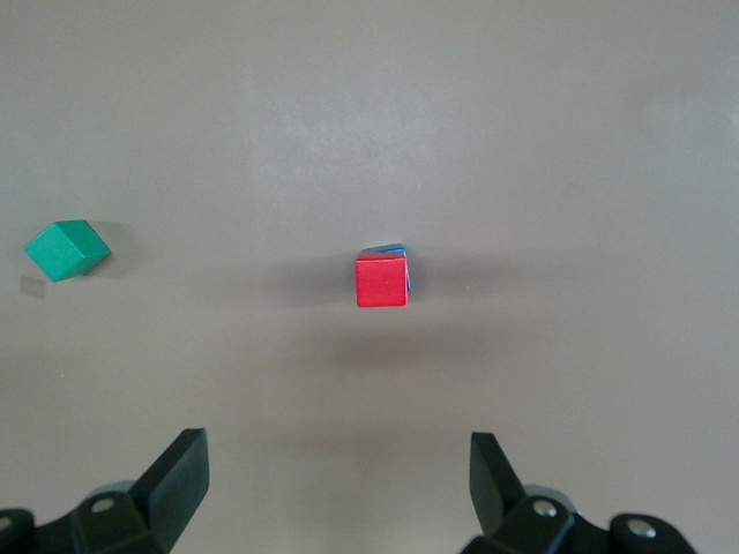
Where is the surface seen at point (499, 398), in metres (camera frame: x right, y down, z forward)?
(0.159, 0.150, 0.559)

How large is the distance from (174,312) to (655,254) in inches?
22.84

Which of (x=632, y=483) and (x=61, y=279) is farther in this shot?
(x=632, y=483)

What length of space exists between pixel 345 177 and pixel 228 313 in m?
0.217

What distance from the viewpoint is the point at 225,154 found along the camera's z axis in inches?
20.03

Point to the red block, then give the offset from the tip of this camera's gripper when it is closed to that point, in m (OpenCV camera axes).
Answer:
[382,282], offset (0.021, -0.057, 0.263)

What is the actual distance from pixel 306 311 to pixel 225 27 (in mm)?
330

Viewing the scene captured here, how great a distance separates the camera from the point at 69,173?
1.687 ft

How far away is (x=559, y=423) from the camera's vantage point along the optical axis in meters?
0.564

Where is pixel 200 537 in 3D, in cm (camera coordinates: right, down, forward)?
(-23.4, 35.1, 60.1)

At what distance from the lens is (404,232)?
0.523 meters

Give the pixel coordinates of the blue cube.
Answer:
[385, 249]

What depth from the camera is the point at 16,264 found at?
21.04 inches

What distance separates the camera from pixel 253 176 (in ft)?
1.684

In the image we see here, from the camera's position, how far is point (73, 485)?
58.8 centimetres

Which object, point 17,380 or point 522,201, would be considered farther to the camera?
point 17,380

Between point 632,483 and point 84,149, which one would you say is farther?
point 632,483

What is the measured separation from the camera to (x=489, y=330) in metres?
0.543

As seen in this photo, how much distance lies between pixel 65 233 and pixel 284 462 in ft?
1.228
